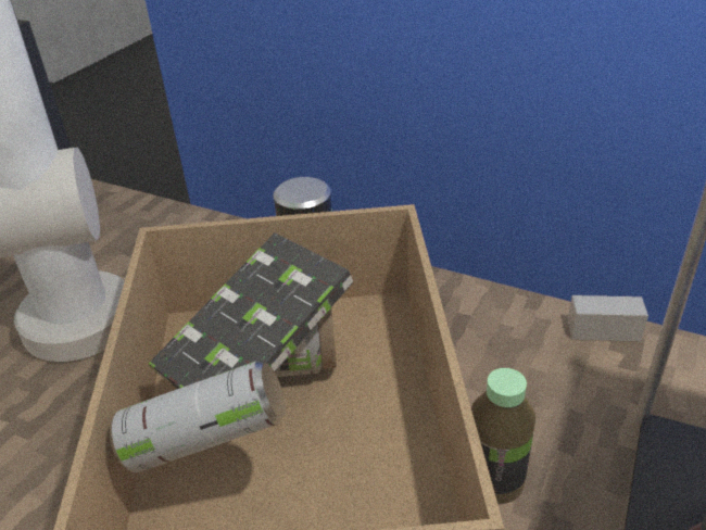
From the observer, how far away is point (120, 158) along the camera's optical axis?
262.6 centimetres

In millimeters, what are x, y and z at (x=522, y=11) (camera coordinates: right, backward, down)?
(220, -922, -329)

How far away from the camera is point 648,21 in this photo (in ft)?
2.82

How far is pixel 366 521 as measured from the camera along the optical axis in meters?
0.59

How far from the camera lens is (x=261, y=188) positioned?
4.342ft

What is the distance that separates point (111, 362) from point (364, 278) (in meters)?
0.32

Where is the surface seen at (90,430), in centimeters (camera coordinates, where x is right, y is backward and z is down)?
(-20.2, -53.9, 12.8)

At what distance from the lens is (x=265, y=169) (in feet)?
4.24

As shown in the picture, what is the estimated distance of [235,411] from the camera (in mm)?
535

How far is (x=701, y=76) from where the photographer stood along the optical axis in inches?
34.14

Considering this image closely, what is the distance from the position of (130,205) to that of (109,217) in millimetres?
39

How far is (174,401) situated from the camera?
21.67 inches

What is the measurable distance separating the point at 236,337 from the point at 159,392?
0.15 m

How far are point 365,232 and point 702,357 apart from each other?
0.38m
